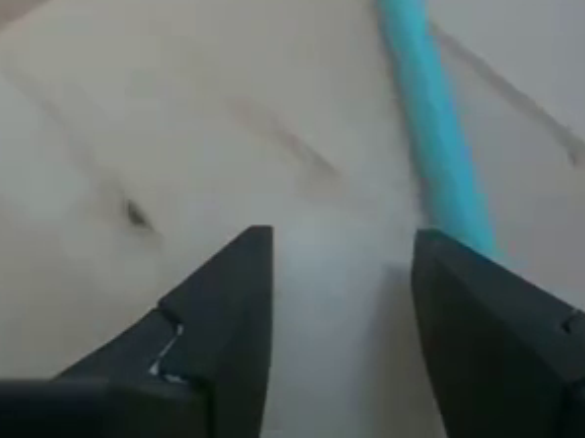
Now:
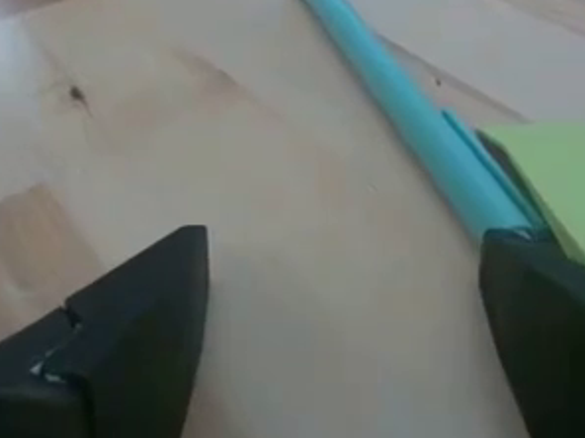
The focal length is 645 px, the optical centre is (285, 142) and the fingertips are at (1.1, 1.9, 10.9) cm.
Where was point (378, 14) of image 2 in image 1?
[481, 27]
